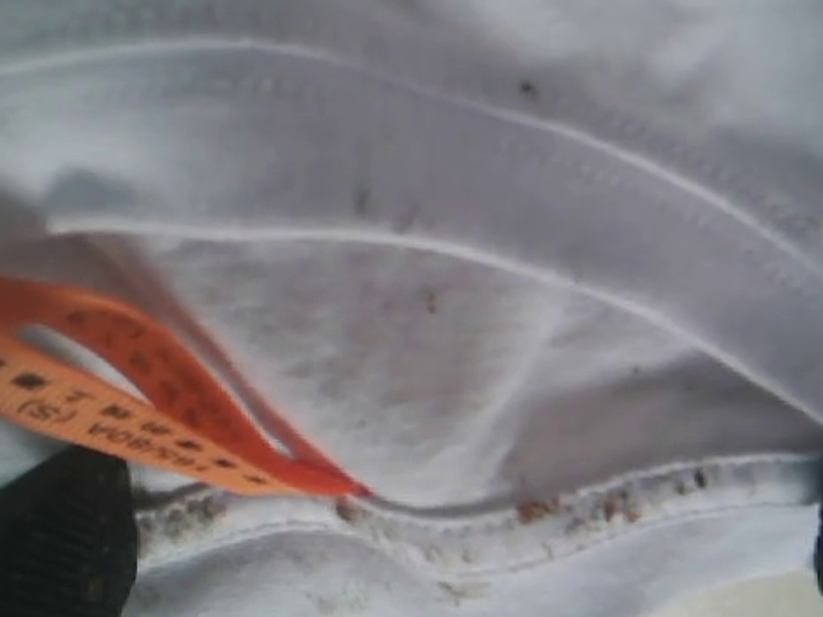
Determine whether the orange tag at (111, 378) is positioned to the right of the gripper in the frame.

nope

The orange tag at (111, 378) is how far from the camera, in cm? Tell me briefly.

The depth is 9.6cm.

